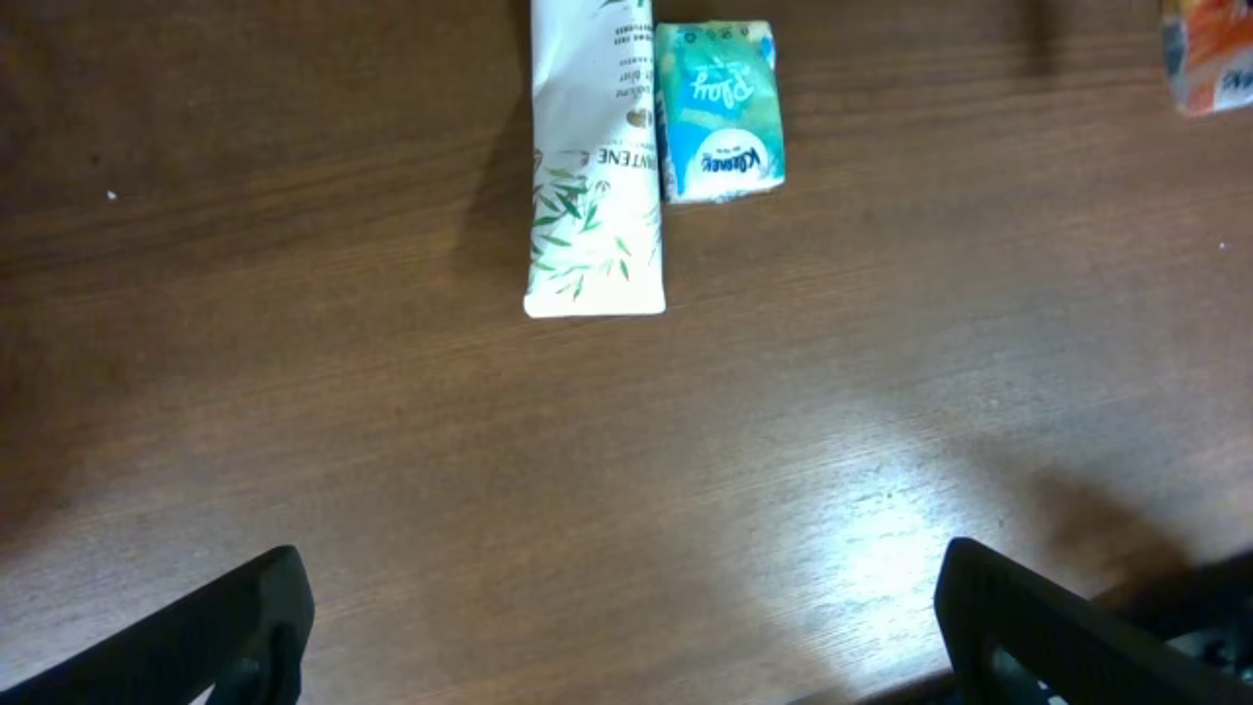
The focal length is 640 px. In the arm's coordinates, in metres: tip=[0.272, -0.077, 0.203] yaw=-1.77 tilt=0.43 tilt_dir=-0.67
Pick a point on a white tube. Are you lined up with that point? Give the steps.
White tube: pixel (598, 192)
Spot straight below the gripper: (535, 389)
Gap right in the image ≈ 0.023 m
Gap up in the image ≈ 0.086 m
Image right, in the arm's axes = (cos(yaw), sin(yaw)) = (cos(-1.77), sin(-1.77)) = (-0.198, -0.980)
Image up, in the arm's axes = (-sin(yaw), cos(yaw)) = (0.980, -0.198)
Move = gap right · image right + gap up · image up = 0.023 · (-0.198, -0.980) + 0.086 · (0.980, -0.198) = (0.080, -0.040) m
Goal = tip + move = (0.272, -0.077) + (0.080, -0.040) = (0.352, -0.117) m
Length of the move = √(0.080² + (-0.040)²) = 0.089 m
Lined up (within 0.02 m)? 0.089 ≥ 0.02, so no
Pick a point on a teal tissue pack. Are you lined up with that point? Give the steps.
Teal tissue pack: pixel (719, 120)
Spot straight below the gripper: (535, 389)
Gap right in the image ≈ 0.079 m
Gap up in the image ≈ 0.122 m
Image right, in the arm's axes = (cos(yaw), sin(yaw)) = (cos(-1.77), sin(-1.77)) = (-0.198, -0.980)
Image up, in the arm's axes = (-sin(yaw), cos(yaw)) = (0.980, -0.198)
Move = gap right · image right + gap up · image up = 0.079 · (-0.198, -0.980) + 0.122 · (0.980, -0.198) = (0.104, -0.102) m
Goal = tip + move = (0.272, -0.077) + (0.104, -0.102) = (0.376, -0.179) m
Length of the move = √(0.104² + (-0.102)²) = 0.146 m
Lined up (within 0.02 m)? 0.146 ≥ 0.02, so no
